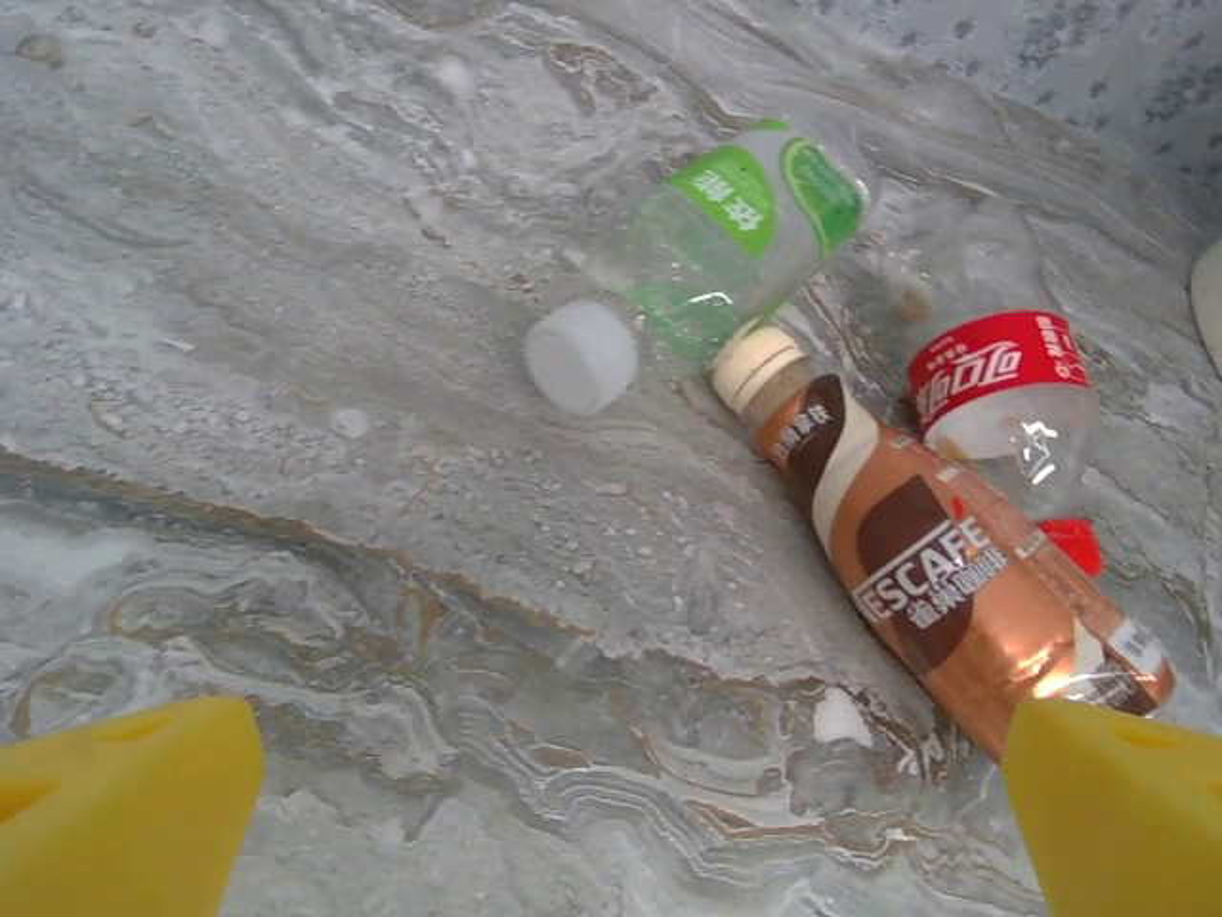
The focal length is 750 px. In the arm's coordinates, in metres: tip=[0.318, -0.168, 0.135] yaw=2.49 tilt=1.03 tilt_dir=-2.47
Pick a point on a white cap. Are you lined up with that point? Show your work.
White cap: pixel (583, 362)
Going straight down, the gripper lands at: (456, 822)
Offset right in the picture ≈ 0.015 m
Offset up in the picture ≈ 0.117 m
Picture right, in the arm's axes = (cos(yaw), sin(yaw)) = (cos(2.49), sin(2.49)) = (-0.795, 0.606)
Picture up, in the arm's axes = (-sin(yaw), cos(yaw)) = (-0.606, -0.795)
Move = offset right × picture right + offset up × picture up = 0.015 × (-0.795, 0.606) + 0.117 × (-0.606, -0.795) = (-0.083, -0.084) m
Target = tip + move = (0.318, -0.168) + (-0.083, -0.084) = (0.235, -0.252) m
Length of the move = √((-0.083)² + (-0.084)²) = 0.118 m
Lined up (within 0.02 m)? 0.118 ≥ 0.02, so no
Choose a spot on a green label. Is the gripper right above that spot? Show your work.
Green label: pixel (728, 182)
Going straight down, the gripper lands at: (456, 822)
Offset right in the picture ≈ 0.058 m
Offset up in the picture ≈ 0.190 m
Picture right, in the arm's axes = (cos(yaw), sin(yaw)) = (cos(2.49), sin(2.49)) = (-0.795, 0.606)
Picture up, in the arm's axes = (-sin(yaw), cos(yaw)) = (-0.606, -0.795)
Move = offset right × picture right + offset up × picture up = 0.058 × (-0.795, 0.606) + 0.190 × (-0.606, -0.795) = (-0.161, -0.116) m
Target = tip + move = (0.318, -0.168) + (-0.161, -0.116) = (0.157, -0.284) m
Length of the move = √((-0.161)² + (-0.116)²) = 0.198 m
Lined up (within 0.02 m)? 0.198 ≥ 0.02, so no
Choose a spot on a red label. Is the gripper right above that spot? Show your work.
Red label: pixel (1003, 352)
Going straight down, the gripper lands at: (456, 822)
Offset right in the picture ≈ 0.167 m
Offset up in the picture ≈ 0.152 m
Picture right, in the arm's axes = (cos(yaw), sin(yaw)) = (cos(2.49), sin(2.49)) = (-0.795, 0.606)
Picture up, in the arm's axes = (-sin(yaw), cos(yaw)) = (-0.606, -0.795)
Move = offset right × picture right + offset up × picture up = 0.167 × (-0.795, 0.606) + 0.152 × (-0.606, -0.795) = (-0.225, -0.020) m
Target = tip + move = (0.318, -0.168) + (-0.225, -0.020) = (0.093, -0.188) m
Length of the move = √((-0.225)² + (-0.020)²) = 0.226 m
Lined up (within 0.02 m)? 0.226 ≥ 0.02, so no
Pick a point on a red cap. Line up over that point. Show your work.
Red cap: pixel (1075, 530)
Going straight down, the gripper lands at: (456, 822)
Offset right in the picture ≈ 0.193 m
Offset up in the picture ≈ 0.092 m
Picture right, in the arm's axes = (cos(yaw), sin(yaw)) = (cos(2.49), sin(2.49)) = (-0.795, 0.606)
Picture up, in the arm's axes = (-sin(yaw), cos(yaw)) = (-0.606, -0.795)
Move = offset right × picture right + offset up × picture up = 0.193 × (-0.795, 0.606) + 0.092 × (-0.606, -0.795) = (-0.209, 0.044) m
Target = tip + move = (0.318, -0.168) + (-0.209, 0.044) = (0.109, -0.124) m
Length of the move = √((-0.209)² + 0.044²) = 0.214 m
Already lined up (within 0.02 m)? 0.214 ≥ 0.02, so no
